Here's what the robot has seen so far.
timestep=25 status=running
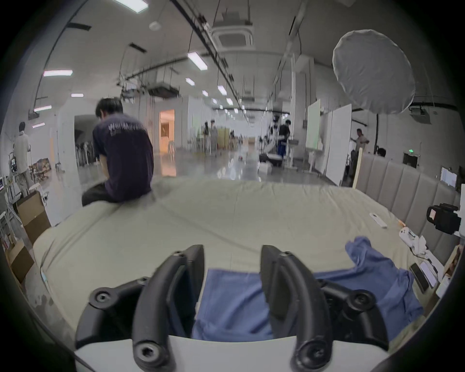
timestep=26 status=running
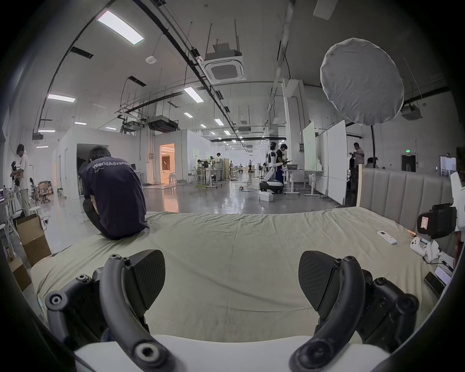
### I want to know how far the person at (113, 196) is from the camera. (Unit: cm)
53.8 cm

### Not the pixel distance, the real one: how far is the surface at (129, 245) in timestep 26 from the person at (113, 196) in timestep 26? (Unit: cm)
26.5 cm

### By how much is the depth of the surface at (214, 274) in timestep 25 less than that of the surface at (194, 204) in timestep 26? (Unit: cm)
306.1 cm

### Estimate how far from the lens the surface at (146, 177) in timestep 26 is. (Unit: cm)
639.2 cm

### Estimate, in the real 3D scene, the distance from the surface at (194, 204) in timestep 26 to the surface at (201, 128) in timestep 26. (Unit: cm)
583.3 cm

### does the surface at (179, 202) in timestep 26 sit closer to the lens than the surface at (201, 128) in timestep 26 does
yes

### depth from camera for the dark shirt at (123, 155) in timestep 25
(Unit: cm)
56.5 cm

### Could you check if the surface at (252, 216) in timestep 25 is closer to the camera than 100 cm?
yes

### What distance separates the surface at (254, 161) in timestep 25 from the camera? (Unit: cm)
461.8 cm

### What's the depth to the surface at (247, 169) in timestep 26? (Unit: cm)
718.9 cm

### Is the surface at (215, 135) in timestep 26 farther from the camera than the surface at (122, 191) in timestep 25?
yes

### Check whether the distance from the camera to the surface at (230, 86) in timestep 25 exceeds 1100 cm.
no

